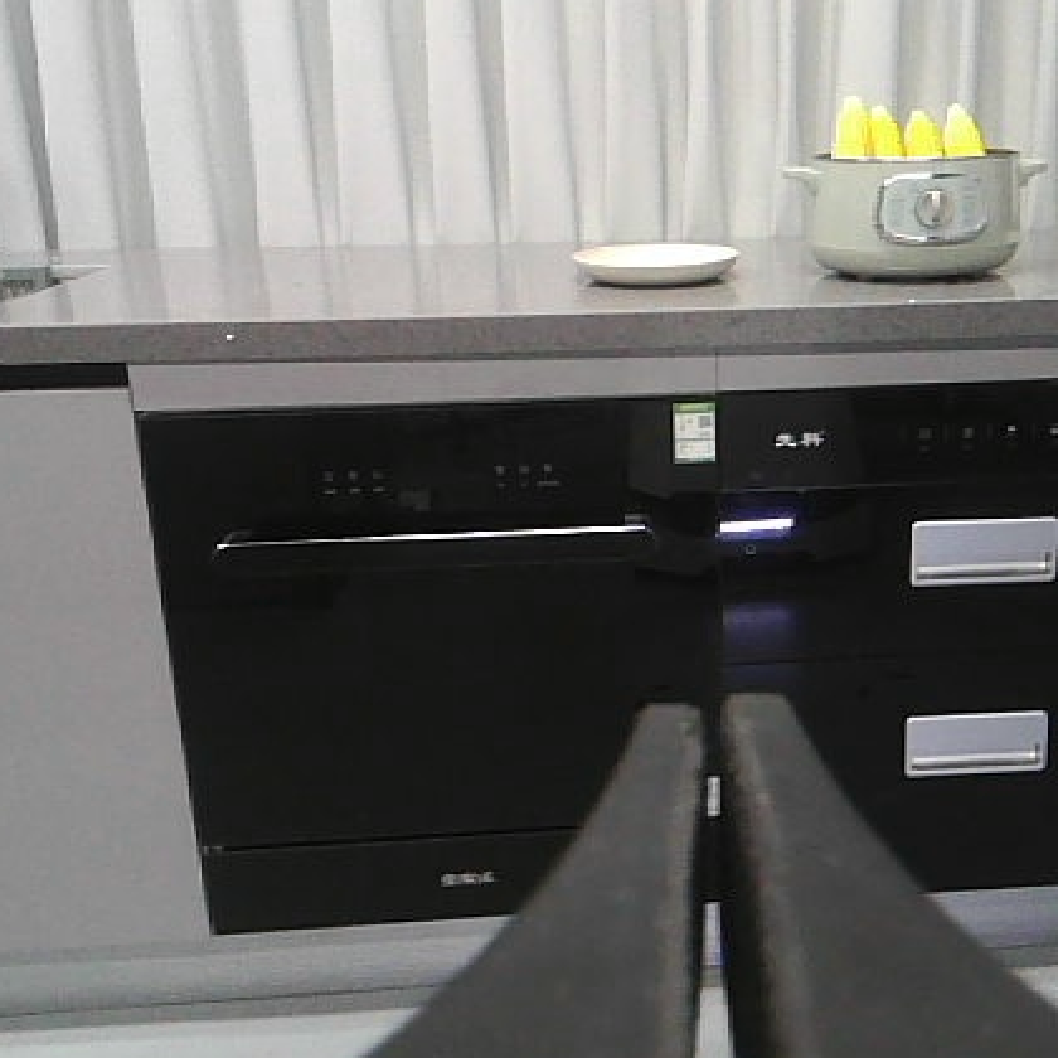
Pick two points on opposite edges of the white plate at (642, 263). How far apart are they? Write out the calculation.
True size ≈ 17.2 cm
Edges: (578, 263), (731, 263)
Size in the image = 731 − 578 = 153 px
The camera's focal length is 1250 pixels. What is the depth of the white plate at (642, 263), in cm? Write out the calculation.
Depth = focal length × true size / size in the image = 1250 × 17.2 / 153 = 140.5 cm
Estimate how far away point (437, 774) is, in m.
1.385
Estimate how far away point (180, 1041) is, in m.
1.422
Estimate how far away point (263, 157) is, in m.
1.790
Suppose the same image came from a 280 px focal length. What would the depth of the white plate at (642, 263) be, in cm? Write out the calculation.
Depth = focal length × true size / size in the image = 280 × 17.2 / 153 = 31.5 cm
